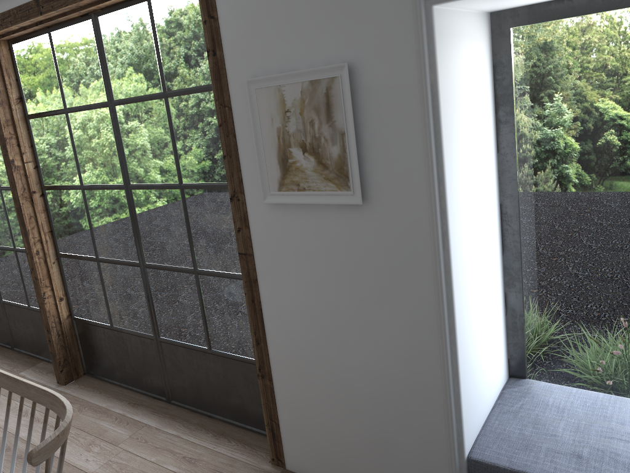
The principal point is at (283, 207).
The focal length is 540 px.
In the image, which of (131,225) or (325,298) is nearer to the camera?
(325,298)

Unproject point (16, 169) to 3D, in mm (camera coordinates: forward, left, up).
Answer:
(3235, 1588, 228)

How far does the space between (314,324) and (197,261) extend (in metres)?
0.79

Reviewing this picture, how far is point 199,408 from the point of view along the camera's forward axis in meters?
2.96

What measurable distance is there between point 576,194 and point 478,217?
0.39 m

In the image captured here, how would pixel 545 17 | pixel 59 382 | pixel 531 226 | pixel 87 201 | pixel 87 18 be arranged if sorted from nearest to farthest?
pixel 545 17 < pixel 531 226 < pixel 87 18 < pixel 87 201 < pixel 59 382

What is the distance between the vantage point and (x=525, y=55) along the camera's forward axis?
2.01 m

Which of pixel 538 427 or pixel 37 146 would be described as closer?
pixel 538 427

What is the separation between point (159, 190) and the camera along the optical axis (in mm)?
2706

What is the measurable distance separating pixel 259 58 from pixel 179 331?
62.1 inches

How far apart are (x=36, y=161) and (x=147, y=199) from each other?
3.25 ft

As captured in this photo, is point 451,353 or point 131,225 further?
point 131,225

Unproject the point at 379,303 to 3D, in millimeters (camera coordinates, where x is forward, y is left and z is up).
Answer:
(1935, -342, -344)

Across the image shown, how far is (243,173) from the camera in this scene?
2.16 meters

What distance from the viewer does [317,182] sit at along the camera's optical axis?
1.94 metres

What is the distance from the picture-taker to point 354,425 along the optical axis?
7.03 feet

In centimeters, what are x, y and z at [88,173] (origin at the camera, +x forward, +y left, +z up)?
(303, 109, 19)

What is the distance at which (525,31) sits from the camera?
6.52ft

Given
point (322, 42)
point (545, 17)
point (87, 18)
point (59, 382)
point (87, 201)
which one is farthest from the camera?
point (59, 382)

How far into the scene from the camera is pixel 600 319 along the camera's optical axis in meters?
2.08

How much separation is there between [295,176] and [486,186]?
0.72 meters

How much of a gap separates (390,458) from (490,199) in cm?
106

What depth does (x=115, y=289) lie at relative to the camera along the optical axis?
3.15m
